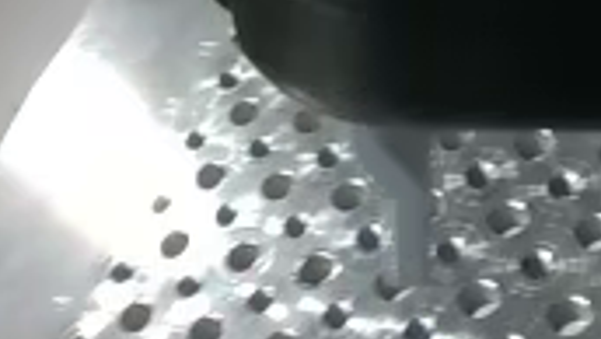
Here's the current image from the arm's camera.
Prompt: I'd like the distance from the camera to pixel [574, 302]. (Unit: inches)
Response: 8.2 in

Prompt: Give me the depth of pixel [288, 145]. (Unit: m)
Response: 0.267 m

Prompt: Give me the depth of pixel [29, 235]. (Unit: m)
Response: 0.285 m

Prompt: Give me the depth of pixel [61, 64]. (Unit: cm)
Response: 32.2 cm

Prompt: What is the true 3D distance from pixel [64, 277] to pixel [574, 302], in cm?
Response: 12.9 cm

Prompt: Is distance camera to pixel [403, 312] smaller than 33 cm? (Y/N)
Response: Y

